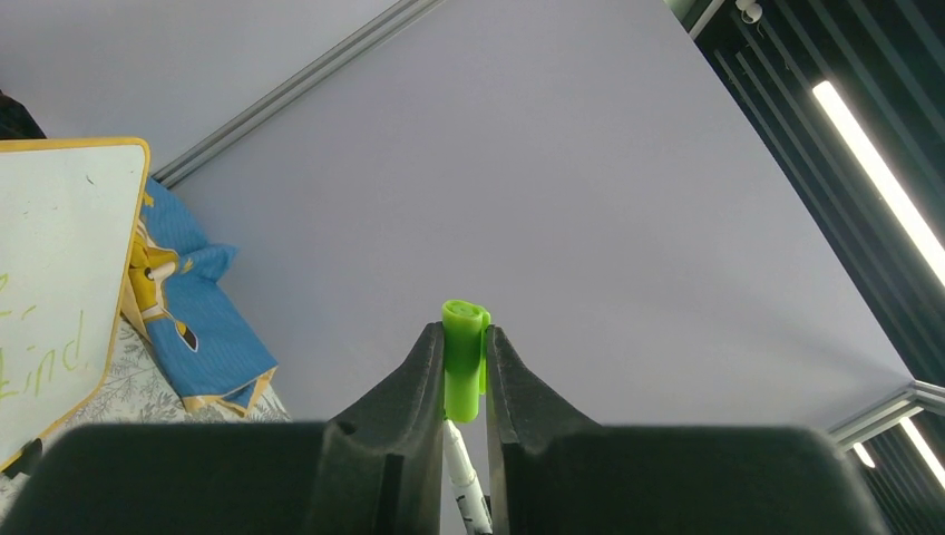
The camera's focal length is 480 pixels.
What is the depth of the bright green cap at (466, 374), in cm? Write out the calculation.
Real size ~ 3.8 cm
Endpoints: (466, 302), (466, 421)
Apparent size = 421 - 302 = 119 px
Depth = focal length * real size / apparent size = 480 * 3.8 / 119 = 15.3 cm
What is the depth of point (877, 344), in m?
0.779
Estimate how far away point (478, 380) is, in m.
0.147
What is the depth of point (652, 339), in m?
0.826
